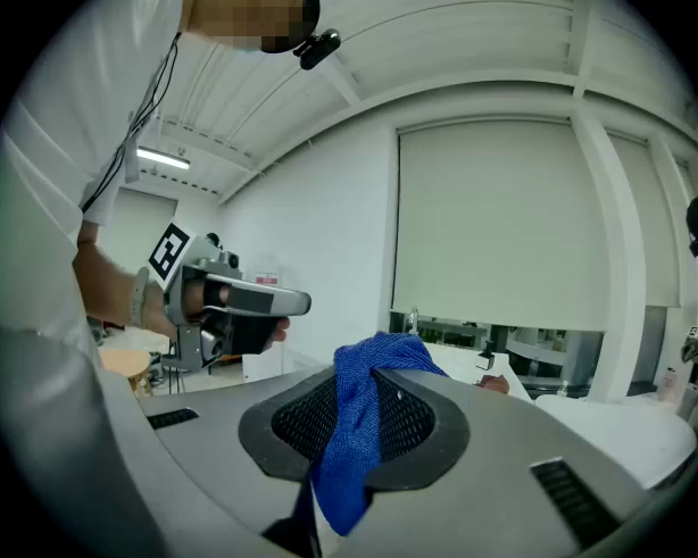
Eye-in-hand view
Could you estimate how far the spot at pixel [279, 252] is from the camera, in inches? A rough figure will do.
approx. 70 inches
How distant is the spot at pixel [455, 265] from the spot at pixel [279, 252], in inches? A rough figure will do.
approx. 65 inches
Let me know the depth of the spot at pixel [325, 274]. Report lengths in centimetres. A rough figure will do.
approx. 138 centimetres
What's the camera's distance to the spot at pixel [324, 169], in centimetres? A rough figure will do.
approx. 150 centimetres
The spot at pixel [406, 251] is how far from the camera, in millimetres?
approx. 1201 millimetres
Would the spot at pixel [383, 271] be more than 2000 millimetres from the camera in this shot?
no
